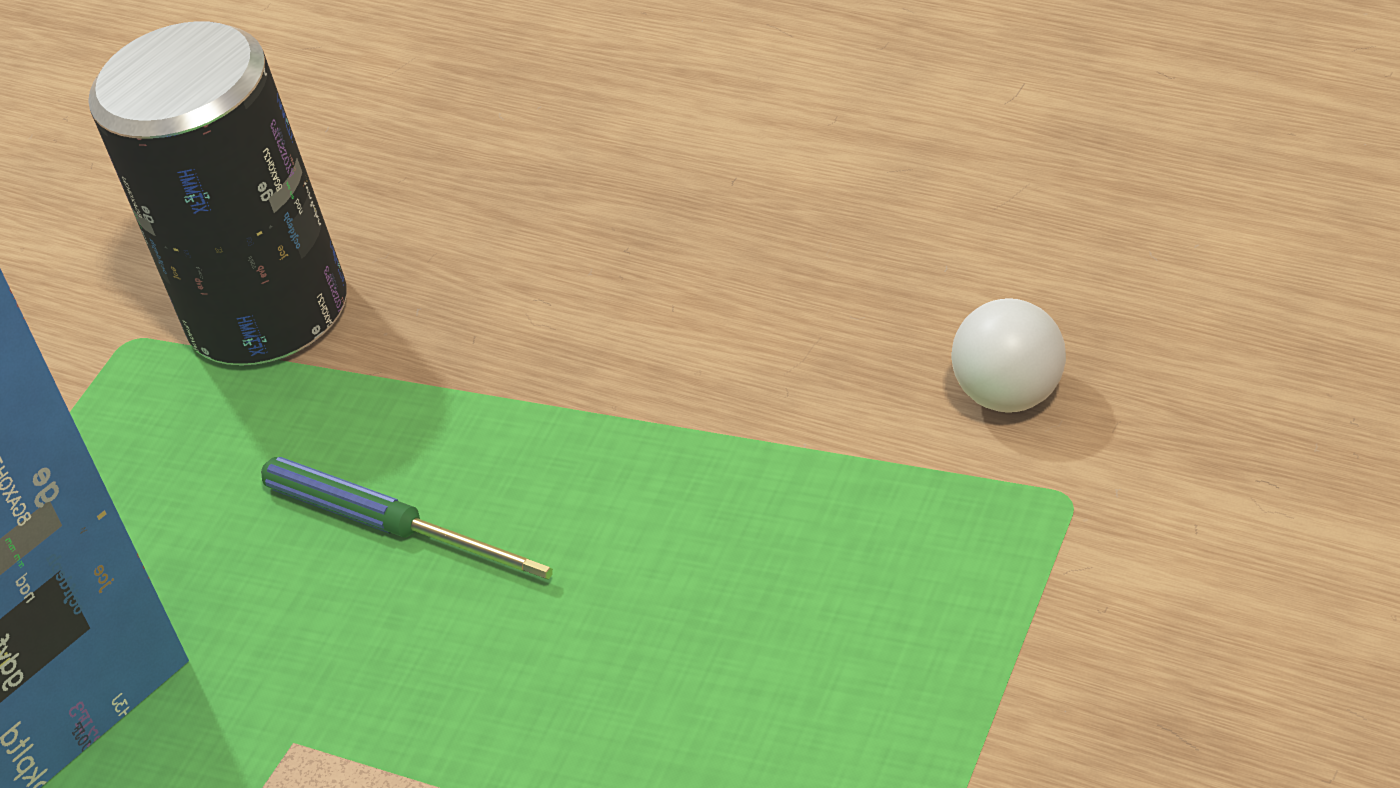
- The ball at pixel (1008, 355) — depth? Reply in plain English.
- Depth: 89.0 centimeters.
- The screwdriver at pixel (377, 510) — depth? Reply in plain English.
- Depth: 92.1 centimeters.
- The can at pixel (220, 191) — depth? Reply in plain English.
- Depth: 94.3 centimeters.
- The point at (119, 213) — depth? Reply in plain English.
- Depth: 109.1 centimeters.
